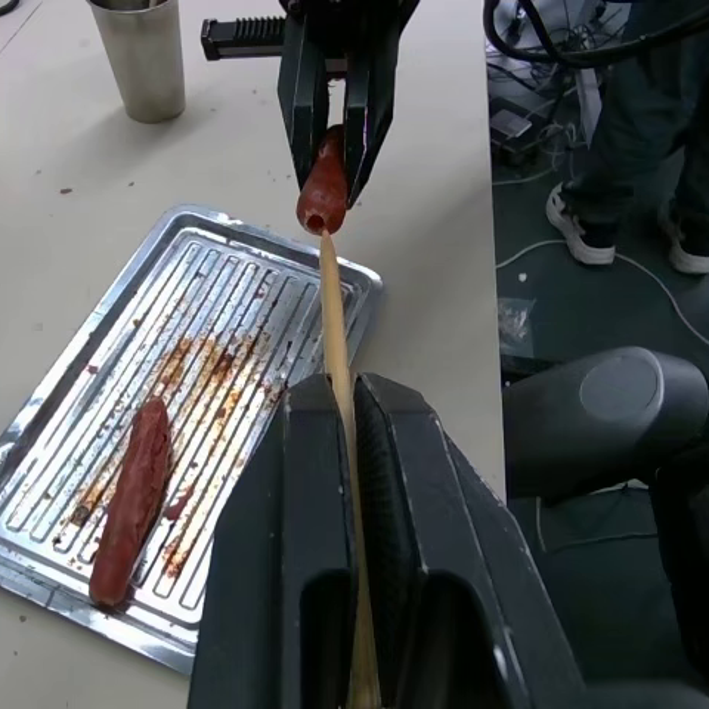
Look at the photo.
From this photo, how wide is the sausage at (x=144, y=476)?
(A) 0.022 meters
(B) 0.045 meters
(A)
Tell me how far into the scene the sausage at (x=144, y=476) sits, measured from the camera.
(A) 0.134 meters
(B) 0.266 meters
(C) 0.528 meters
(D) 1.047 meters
(B)
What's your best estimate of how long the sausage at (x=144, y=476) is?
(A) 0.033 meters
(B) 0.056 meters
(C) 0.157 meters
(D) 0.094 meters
(D)
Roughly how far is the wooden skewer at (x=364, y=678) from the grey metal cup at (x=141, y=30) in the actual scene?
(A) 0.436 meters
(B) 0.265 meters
(A)
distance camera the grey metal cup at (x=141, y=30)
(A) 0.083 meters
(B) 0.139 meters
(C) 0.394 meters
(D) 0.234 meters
(C)
